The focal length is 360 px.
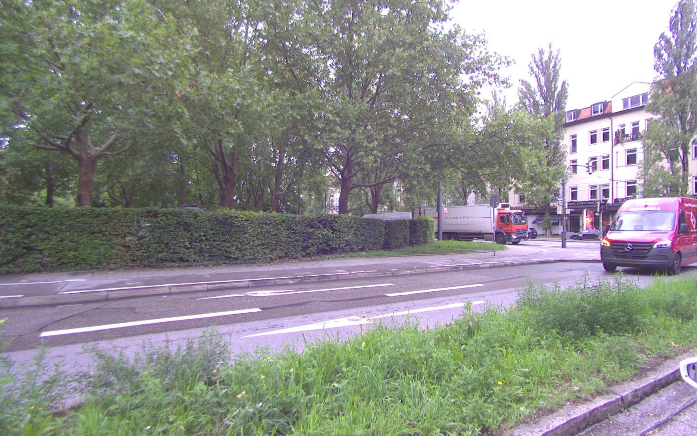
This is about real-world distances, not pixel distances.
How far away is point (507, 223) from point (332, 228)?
2220 cm

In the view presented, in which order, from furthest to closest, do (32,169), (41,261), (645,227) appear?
(32,169)
(645,227)
(41,261)

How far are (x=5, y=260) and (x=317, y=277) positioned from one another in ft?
27.6

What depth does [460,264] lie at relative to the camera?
13.5m

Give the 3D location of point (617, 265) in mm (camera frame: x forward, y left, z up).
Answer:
(13371, -9954, -1611)

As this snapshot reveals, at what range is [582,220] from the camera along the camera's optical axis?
51644 mm

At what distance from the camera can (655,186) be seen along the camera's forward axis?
1632 inches

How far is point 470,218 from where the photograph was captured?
1386 inches

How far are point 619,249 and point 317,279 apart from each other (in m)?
10.3

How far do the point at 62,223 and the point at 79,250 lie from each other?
32.3 inches

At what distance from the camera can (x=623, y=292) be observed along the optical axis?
15.4 feet

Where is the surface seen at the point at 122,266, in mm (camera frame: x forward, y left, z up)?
(10824, 6921, -1345)

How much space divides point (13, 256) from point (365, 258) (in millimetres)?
10913

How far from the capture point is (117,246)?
35.5ft

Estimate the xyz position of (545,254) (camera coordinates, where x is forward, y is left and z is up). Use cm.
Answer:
(1724, -937, -156)

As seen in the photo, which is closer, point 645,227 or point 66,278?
point 66,278

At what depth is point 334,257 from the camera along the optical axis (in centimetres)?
1463

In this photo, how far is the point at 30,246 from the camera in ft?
33.3

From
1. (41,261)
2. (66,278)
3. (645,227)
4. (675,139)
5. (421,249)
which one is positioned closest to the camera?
(66,278)

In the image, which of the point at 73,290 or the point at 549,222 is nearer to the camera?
the point at 73,290

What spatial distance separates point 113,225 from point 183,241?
86.1 inches

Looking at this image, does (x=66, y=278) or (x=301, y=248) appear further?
(x=301, y=248)

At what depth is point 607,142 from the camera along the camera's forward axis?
179 ft
